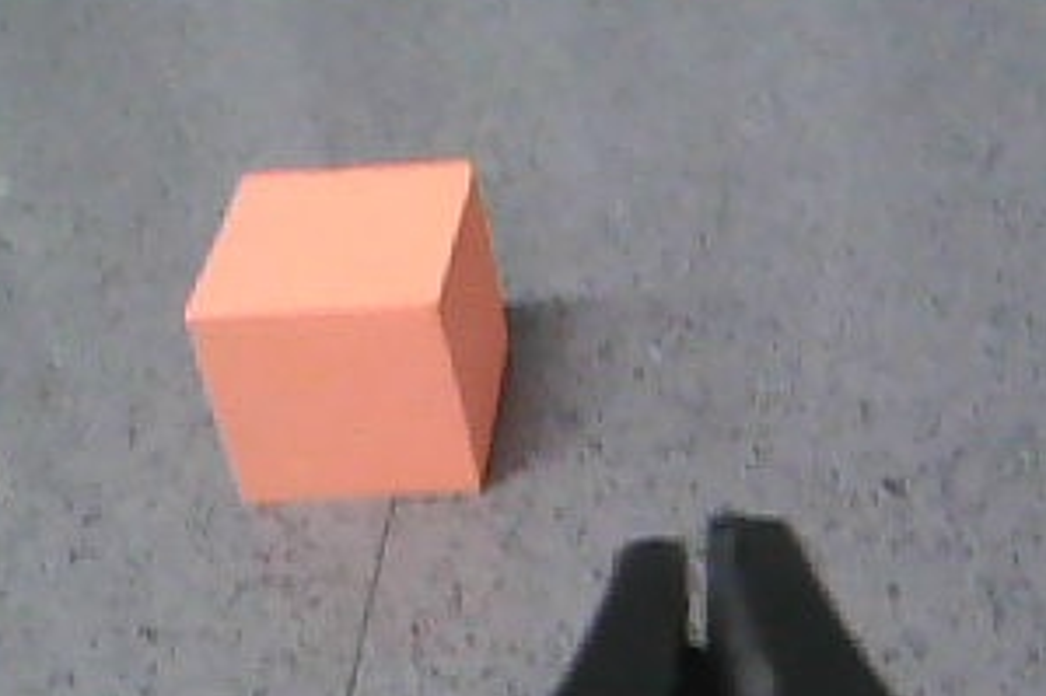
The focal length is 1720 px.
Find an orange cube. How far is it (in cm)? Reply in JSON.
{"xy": [351, 341], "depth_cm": 40.0}
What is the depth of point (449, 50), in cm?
62.3
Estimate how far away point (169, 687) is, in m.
0.385
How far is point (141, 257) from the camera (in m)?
0.528
